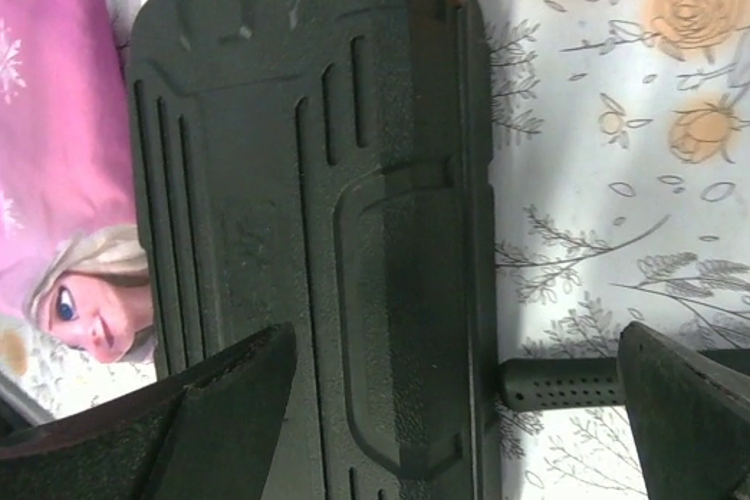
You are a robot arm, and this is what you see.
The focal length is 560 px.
Gripper needs clearance from the cloth at pixel (703,184). Right or left?
Left.
Moving the cloth at pixel (703,184) horizontally to reach the black tool case at pixel (311,88): right or left?
Left.
State which side of the image the black dotted tool handle should be moved toward to align with the gripper.
Left.
Would the gripper fingertips undershoot the black tool case at pixel (311,88) given a forward move of 0.09 m?
No.
Toward the cloth at pixel (703,184), does the black dotted tool handle need to move up or down in the image?
Up.
